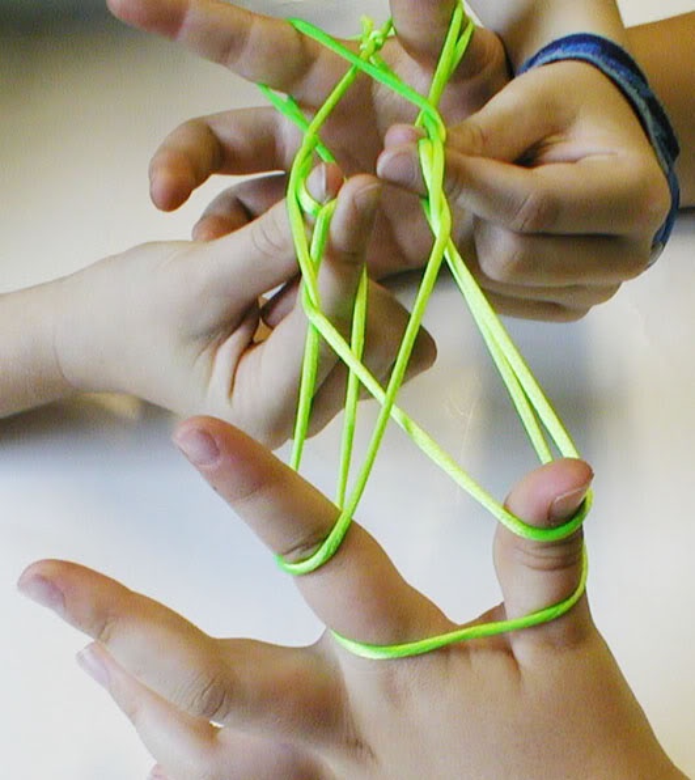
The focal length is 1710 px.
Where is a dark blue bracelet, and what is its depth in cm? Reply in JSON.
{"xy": [635, 98], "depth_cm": 45.3}
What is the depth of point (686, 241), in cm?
52.8
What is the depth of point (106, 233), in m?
0.559
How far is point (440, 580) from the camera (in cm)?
44.6
